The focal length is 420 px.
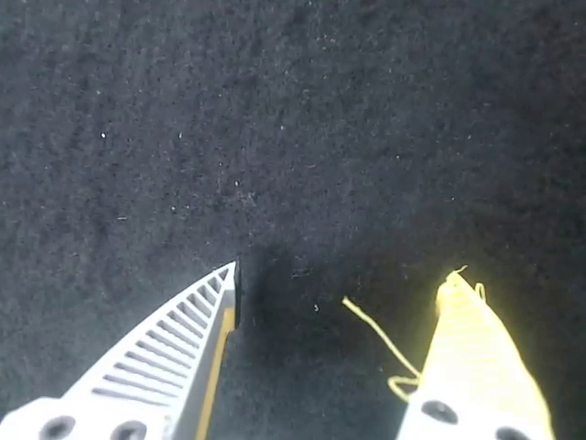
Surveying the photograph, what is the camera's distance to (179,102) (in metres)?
0.14

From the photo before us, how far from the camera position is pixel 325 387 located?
0.424 feet

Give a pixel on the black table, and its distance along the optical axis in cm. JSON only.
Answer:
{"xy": [276, 110], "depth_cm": 13.5}

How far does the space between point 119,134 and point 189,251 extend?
46mm

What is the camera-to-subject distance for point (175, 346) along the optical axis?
94 mm

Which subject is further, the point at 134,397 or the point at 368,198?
the point at 368,198

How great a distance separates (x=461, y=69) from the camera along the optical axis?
129 millimetres

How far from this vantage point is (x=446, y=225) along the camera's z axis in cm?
12.8

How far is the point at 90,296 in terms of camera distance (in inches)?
5.48

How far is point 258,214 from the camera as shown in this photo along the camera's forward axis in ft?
0.44

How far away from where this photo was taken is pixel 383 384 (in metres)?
0.13

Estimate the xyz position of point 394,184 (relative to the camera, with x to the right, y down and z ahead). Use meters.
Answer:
(0.035, -0.009, 0.130)

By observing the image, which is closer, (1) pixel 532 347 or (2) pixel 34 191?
(1) pixel 532 347

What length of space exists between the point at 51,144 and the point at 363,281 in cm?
11.4

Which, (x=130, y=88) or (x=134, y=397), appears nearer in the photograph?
(x=134, y=397)

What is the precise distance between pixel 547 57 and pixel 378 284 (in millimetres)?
86

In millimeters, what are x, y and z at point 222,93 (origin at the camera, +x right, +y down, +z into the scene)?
(-19, -40, 137)

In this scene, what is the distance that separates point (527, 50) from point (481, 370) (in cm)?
9.8
